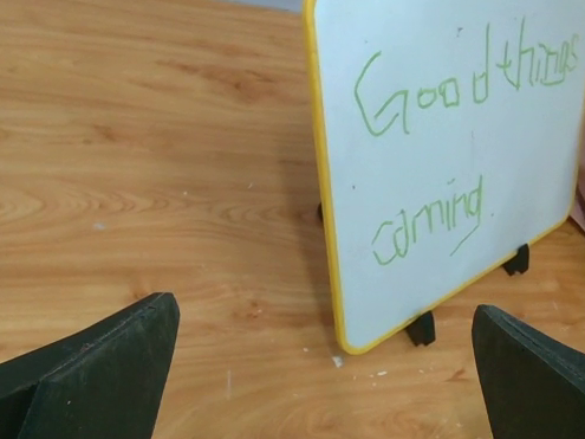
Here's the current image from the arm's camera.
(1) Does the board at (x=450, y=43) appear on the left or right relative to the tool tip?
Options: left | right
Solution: right
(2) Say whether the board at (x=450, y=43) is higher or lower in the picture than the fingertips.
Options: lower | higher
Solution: higher
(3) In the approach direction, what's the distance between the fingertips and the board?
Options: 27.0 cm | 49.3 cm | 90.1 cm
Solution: 27.0 cm
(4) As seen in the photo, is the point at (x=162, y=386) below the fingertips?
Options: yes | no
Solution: yes
